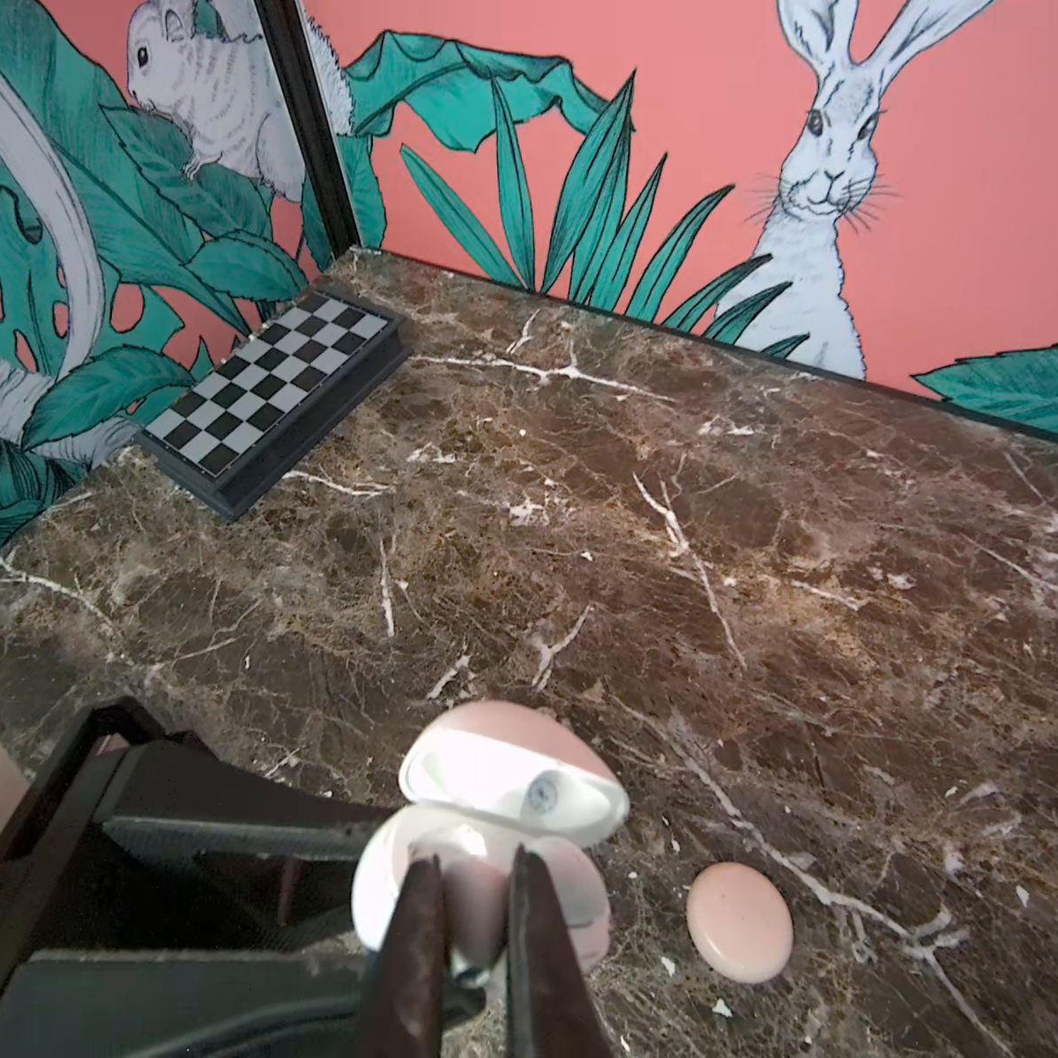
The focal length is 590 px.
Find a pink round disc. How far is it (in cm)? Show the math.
Location: (735, 905)
Edge pixels: (694, 941), (785, 904)
Apparent span = √((785 - 694)² + (941 - 904)²) = 98 px
Actual span ≈ 4.9 cm
Distance from the camera = focal length × actual span / apparent span = 590 × 4.9 / 98 = 29.5 cm
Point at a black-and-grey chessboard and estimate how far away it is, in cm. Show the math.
Location: (265, 406)
Edge pixels: (179, 483), (369, 306)
Apparent span = √((369 - 179)² + (483 - 306)²) = 260 px
Actual span ≈ 24.6 cm
Distance from the camera = focal length × actual span / apparent span = 590 × 24.6 / 260 = 55.8 cm
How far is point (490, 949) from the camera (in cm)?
10.1
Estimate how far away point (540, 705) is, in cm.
39.1
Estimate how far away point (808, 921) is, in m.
0.31
